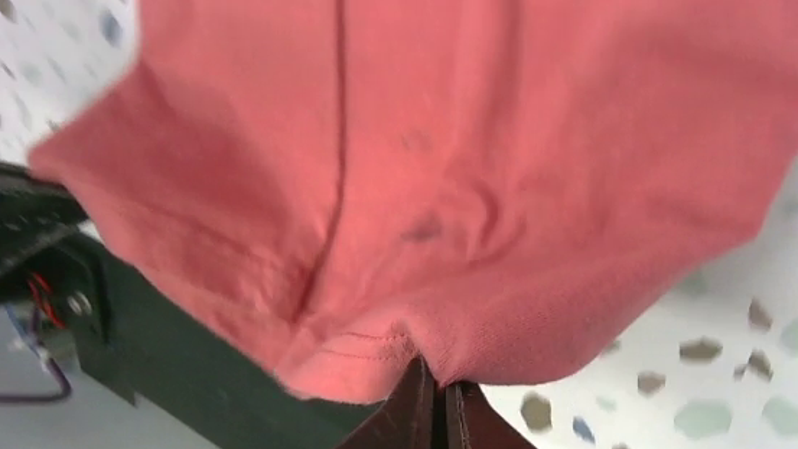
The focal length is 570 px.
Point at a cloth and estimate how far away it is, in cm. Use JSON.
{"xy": [374, 158], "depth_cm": 22.5}
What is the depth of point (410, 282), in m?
0.224
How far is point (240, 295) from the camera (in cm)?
23.7
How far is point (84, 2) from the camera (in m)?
0.283
